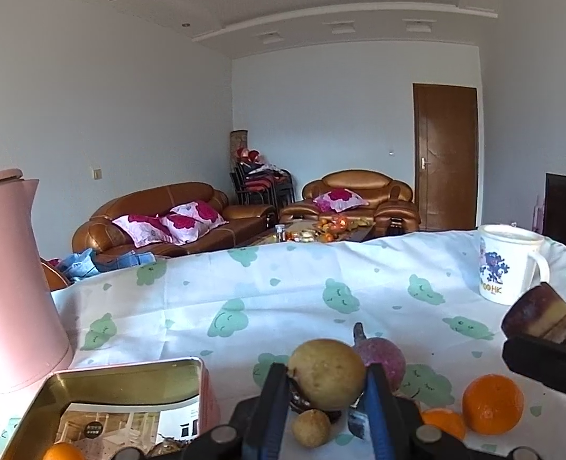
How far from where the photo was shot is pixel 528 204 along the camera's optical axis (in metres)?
2.48

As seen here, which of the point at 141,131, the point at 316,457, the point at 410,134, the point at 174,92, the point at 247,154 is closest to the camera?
the point at 316,457

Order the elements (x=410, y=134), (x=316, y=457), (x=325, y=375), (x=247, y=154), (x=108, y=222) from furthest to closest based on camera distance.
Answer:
(x=247, y=154)
(x=410, y=134)
(x=108, y=222)
(x=316, y=457)
(x=325, y=375)

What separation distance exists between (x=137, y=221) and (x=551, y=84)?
3.59 meters

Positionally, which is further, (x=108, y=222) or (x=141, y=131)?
(x=141, y=131)

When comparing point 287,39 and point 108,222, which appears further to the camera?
point 287,39

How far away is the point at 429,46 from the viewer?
3.64m

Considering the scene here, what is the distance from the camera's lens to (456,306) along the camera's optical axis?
0.36m

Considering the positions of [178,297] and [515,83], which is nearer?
[178,297]

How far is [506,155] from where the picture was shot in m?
2.97

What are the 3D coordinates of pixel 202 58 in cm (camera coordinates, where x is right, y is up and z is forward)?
(-115.2, 237.8, 389.9)

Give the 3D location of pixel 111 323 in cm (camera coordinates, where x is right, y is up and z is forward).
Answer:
(-22.6, -10.8, 36.4)

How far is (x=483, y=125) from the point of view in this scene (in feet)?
11.78

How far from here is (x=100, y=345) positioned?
33.0 centimetres

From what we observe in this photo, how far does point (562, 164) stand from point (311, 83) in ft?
11.03

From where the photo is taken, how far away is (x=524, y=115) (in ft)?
7.98

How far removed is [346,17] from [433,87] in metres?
1.50

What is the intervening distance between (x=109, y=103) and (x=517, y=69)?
13.174ft

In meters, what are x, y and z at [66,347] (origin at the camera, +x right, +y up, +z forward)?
(-0.266, -0.122, 0.306)

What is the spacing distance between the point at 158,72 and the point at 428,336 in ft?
12.61

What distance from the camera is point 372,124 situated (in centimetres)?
410.7

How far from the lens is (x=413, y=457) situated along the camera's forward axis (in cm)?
6.0

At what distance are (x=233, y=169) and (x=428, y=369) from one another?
14.664 ft
